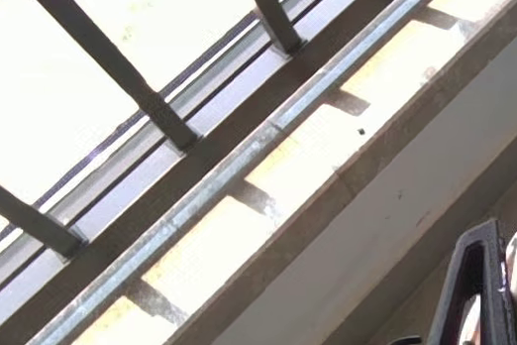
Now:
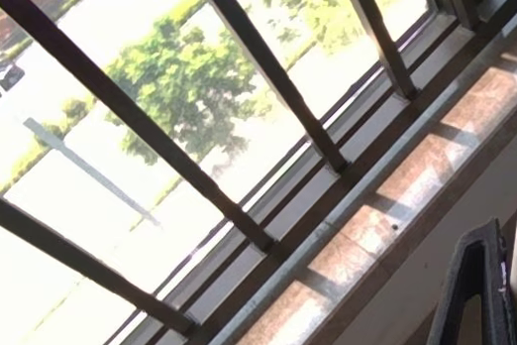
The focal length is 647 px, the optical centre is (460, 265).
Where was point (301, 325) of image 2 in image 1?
[230, 254]
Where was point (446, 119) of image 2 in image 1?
[434, 3]
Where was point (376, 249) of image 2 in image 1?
[336, 159]
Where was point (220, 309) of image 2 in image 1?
[118, 224]
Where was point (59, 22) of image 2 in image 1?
out of view
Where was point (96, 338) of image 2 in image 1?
out of view
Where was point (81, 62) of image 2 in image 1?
out of view
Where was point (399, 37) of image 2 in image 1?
out of view
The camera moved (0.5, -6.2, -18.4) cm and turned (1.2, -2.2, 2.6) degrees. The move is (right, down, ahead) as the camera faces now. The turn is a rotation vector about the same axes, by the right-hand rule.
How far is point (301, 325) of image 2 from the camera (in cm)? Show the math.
Same point in image 1: (230, 254)
Lens distortion: small
Without the rotation = (230, 254) rotated by (-1.2, 2.2, -2.6) degrees = (258, 277)
Disparity in y = 277 − 325 = -48 px
Pixels from centre = 277 − 265 = 12 px
Depth = (focal length × move down − pixels from centre × move ahead) / disparity = (647 × (-6.2) − 12 × (-18.4)) / (-48) = (-4011.4 − (-220.8)) / (-48) = -3790.6 / (-48) = 79.0 cm
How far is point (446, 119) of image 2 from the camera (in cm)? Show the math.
Same point in image 1: (434, 3)
Lens distortion: small
Without the rotation = (434, 3) rotated by (-1.2, 2.2, -2.6) degrees = (448, 20)
Disparity in y = 20 − 119 = -99 px
Pixels from centre = 20 − 265 = -245 px
Depth = (focal length × move down − pixels from centre × move ahead) / disparity = (647 × (-6.2) − (-245) × (-18.4)) / (-99) = (-4011.4 − 4508) / (-99) = -8519.4 / (-99) = 86.1 cm
